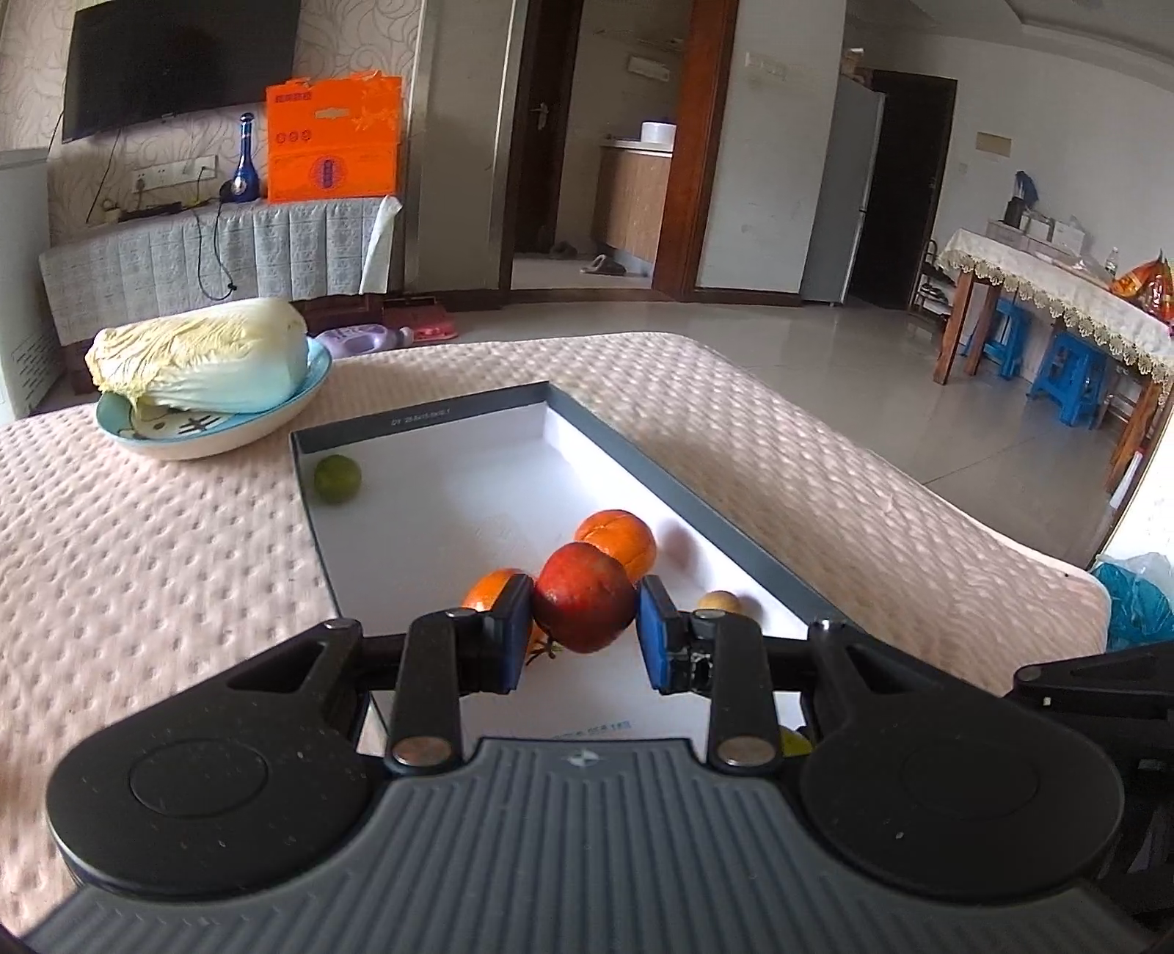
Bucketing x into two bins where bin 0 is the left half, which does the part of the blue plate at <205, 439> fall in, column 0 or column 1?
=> column 0
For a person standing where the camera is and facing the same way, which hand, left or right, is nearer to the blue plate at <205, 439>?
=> left
